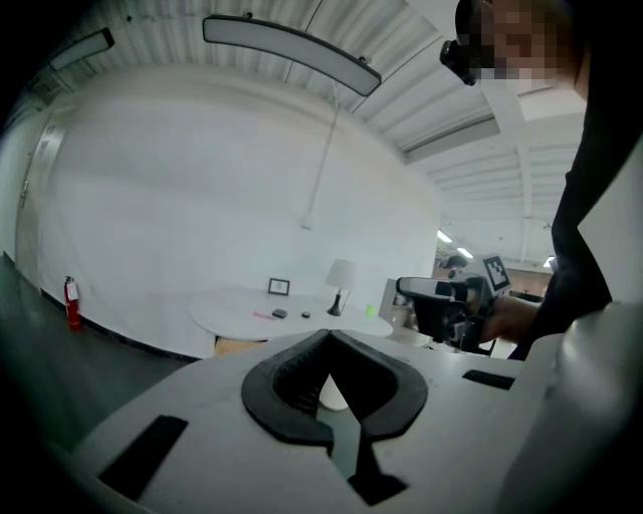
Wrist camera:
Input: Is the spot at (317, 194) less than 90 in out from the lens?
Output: Yes
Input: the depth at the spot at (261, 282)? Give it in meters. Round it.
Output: Approximately 1.06 m.
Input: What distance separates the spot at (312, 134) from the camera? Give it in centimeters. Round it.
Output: About 108 cm from the camera.
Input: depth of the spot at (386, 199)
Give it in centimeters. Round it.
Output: About 147 cm from the camera.
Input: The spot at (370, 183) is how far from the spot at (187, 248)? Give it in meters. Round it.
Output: Roughly 1.62 m in a straight line.
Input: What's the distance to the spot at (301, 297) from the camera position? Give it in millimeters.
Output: Close to 1155 mm.
